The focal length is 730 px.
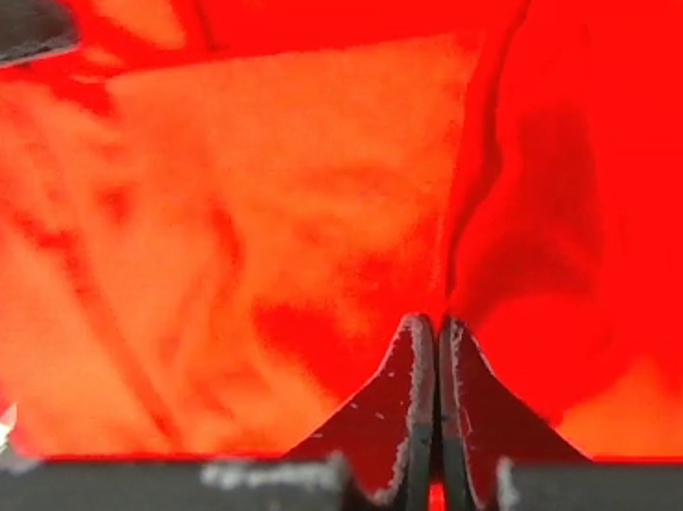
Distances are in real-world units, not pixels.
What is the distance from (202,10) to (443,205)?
10.7 centimetres

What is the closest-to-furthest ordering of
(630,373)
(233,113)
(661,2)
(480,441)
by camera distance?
(480,441)
(661,2)
(630,373)
(233,113)

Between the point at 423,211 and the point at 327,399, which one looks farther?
the point at 327,399

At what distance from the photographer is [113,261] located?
0.280 meters

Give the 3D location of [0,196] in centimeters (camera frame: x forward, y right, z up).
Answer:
(29.4, -12.8, 2.3)

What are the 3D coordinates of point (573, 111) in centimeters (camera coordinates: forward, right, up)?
(21.7, 7.2, 4.5)

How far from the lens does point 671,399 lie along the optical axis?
0.227 meters

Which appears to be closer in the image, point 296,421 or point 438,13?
point 438,13

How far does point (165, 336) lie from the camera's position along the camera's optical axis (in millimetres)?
277

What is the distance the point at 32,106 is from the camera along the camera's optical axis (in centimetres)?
27.6

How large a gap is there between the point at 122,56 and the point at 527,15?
0.455 ft

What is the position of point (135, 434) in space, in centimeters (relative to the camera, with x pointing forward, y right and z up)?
(29.1, -7.8, -6.8)

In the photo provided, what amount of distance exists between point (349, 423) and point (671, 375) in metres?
0.171

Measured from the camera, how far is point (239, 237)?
261 millimetres

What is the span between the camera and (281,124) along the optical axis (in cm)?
24.5

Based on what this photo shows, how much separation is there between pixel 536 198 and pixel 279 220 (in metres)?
0.088

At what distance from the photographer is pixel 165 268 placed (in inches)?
10.71

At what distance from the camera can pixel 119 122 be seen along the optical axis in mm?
264

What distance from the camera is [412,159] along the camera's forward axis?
0.232 metres

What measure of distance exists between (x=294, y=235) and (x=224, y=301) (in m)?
0.037

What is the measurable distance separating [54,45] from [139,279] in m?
0.085

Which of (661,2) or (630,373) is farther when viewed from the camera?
(630,373)

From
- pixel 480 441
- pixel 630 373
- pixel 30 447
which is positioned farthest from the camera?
pixel 30 447
